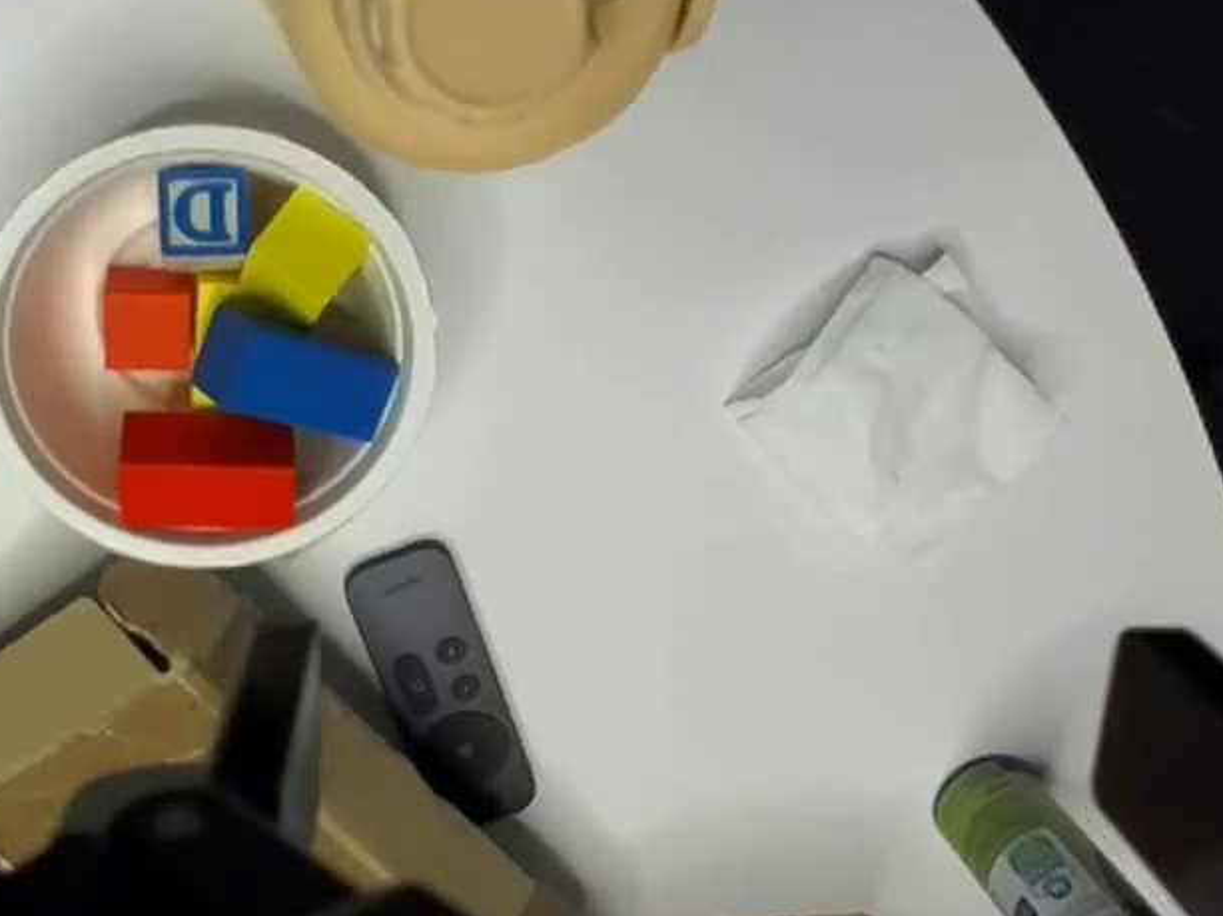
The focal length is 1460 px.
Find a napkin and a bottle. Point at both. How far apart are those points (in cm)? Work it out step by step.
Napkin: pixel (896, 410), depth ≈ 57.8 cm
Bottle: pixel (497, 2), depth ≈ 26.9 cm
Difference in the image plane ≈ 18.1 cm
Depth difference = 57.8 - 26.9 = 30.9 cm
Straight-line distance = sqrt(difference in the image plane^2 + depth difference^2) = sqrt(18.1^2 + 30.9^2) = 35.8 cm
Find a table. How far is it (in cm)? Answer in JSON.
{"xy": [699, 701], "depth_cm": 65.8}
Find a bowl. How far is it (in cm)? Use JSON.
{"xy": [56, 386], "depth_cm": 52.1}
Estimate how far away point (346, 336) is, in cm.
52.8
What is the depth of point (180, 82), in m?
0.516
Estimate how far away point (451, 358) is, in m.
0.573
